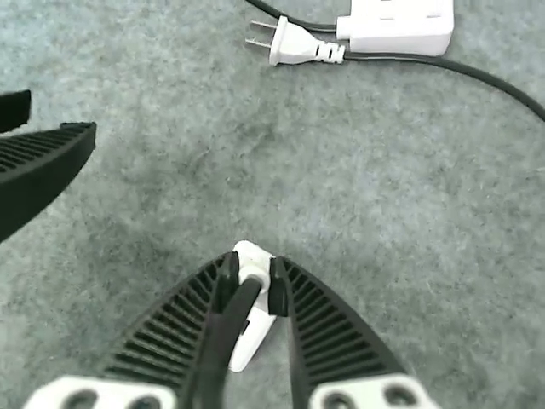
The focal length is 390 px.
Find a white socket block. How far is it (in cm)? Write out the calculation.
Location: (379, 25)
Edge pixels: (337, 28), (453, 28)
Span in pixels = 453 − 337 = 116 px
True span ≈ 5.9 cm
Distance from the camera = focal length × true span / span in pixels = 390 × 5.9 / 116 = 19.8 cm
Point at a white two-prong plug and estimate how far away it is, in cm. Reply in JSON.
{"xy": [294, 46], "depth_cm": 21.6}
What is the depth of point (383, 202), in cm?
19.2
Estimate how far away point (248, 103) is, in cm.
21.7
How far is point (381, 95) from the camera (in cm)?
20.9
